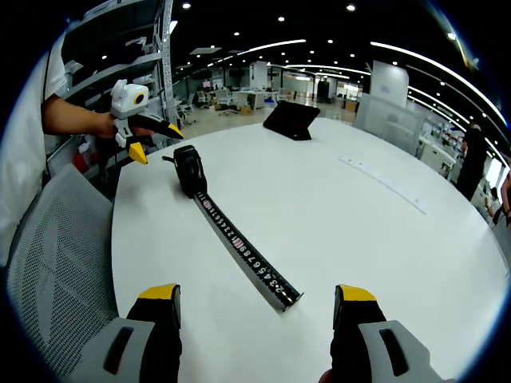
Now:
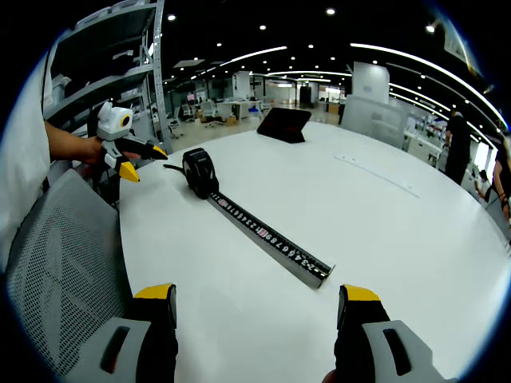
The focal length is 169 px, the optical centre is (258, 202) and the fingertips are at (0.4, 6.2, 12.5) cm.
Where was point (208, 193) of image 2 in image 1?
[195, 192]
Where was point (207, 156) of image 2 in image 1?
[195, 155]
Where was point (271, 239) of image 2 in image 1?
[245, 252]
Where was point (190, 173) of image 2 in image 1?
[178, 171]
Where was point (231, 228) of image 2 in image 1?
[212, 233]
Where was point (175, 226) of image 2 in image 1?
[160, 224]
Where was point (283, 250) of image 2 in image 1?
[253, 266]
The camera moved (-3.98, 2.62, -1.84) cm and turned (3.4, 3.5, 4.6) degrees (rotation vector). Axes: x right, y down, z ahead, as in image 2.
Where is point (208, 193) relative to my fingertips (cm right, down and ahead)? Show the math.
In image 1: (195, 192)
Lens distortion: too large to triangulate
Depth ~ 30.8 cm
Right of the camera ~ -9.3 cm
Down from the camera ~ -1.7 cm
From the fingertips = (right, down, depth) - fingertips = (-9.3, -1.7, 30.8) - (0.4, 6.2, 12.5) = (-9.7, -7.9, 18.3) cm
Between the fingers? no
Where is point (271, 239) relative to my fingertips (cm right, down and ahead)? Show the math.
In image 1: (245, 252)
Lens distortion: small
With the camera's turn undone = (245, 252) rotated by (-3.4, -3.5, -4.6) degrees = (239, 265)
Parallax in x = 239 - 271 = -32 px
Pixels from centre = 239 - 258 = -19 px
Depth = (focal length * move right - pixels from centre * move ahead) / parallax = (169 * (-3.98) - (-19) * (-1.84)) / (-32) = (-672.62 - 34.96) / (-32) = -707.58 / (-32) = 22.1 cm
Right of the camera ~ 1.8 cm
Down from the camera ~ 5.0 cm
From the fingertips = (right, down, depth) - fingertips = (1.8, 5.0, 22.1) - (0.4, 6.2, 12.5) = (1.4, -1.2, 9.6) cm
Between the fingers? no
